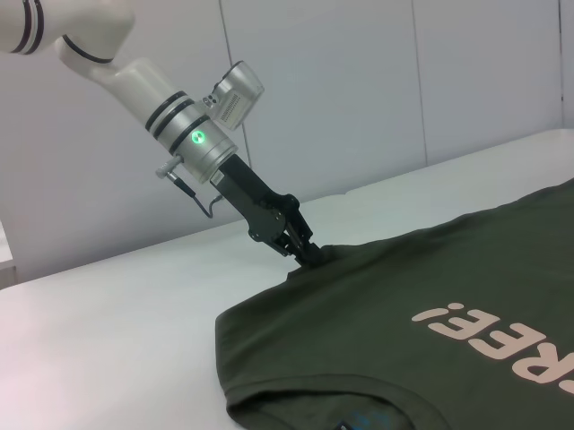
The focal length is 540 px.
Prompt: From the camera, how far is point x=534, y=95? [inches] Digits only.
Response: 48.1

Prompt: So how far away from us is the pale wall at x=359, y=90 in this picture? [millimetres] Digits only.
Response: 1026

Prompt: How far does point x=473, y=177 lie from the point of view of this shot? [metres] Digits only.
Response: 0.950

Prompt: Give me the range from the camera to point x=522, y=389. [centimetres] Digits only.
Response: 35.8

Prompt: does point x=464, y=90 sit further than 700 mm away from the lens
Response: yes

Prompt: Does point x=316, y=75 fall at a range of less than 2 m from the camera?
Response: yes

